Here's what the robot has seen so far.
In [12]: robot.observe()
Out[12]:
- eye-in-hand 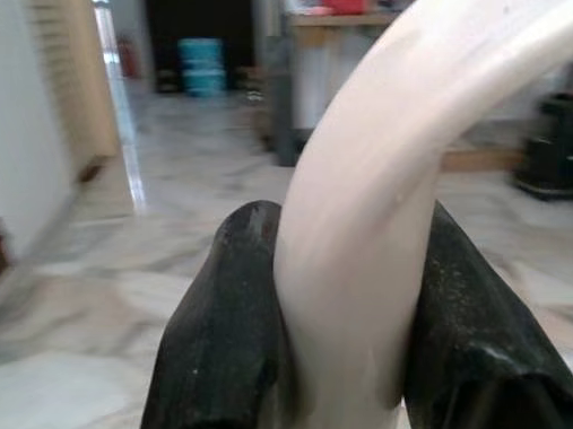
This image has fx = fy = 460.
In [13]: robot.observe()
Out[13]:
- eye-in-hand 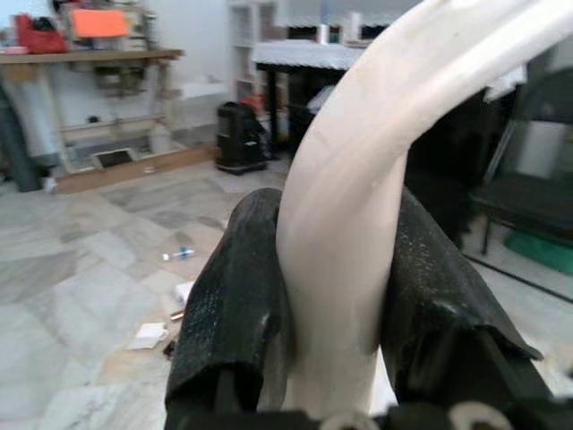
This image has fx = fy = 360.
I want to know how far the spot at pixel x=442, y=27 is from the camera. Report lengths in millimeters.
87 mm
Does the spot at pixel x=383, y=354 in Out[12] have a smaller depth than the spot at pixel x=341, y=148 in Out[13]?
yes
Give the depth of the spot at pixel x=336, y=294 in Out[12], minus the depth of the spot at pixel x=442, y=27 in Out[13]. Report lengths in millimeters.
-25 mm
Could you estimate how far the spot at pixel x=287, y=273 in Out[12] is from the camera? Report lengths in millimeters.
65 mm
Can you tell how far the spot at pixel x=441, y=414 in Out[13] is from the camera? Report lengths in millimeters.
79 mm
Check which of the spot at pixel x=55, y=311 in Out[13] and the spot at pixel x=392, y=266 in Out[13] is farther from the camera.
the spot at pixel x=55, y=311 in Out[13]
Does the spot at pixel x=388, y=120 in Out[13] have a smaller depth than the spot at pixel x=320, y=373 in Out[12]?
no
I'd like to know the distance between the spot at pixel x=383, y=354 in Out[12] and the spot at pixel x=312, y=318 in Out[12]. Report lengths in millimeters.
12 mm
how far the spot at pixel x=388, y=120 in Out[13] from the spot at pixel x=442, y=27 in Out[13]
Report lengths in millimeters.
24 mm
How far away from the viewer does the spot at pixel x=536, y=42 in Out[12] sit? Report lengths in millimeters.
84 mm
